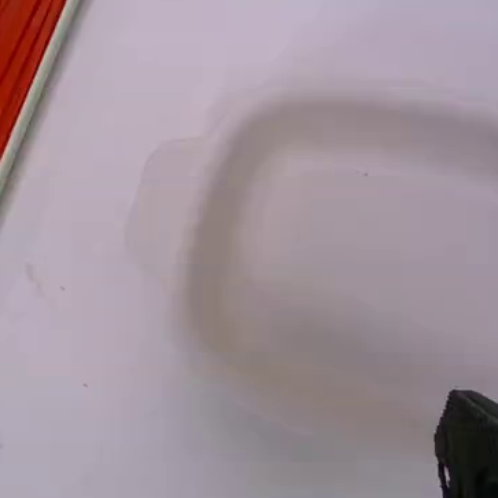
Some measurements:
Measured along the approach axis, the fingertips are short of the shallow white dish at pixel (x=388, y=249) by 0.15 metres.
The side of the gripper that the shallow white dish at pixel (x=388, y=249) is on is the right.
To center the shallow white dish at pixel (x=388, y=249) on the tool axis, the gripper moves 0.09 metres to the right and 0.04 metres down.
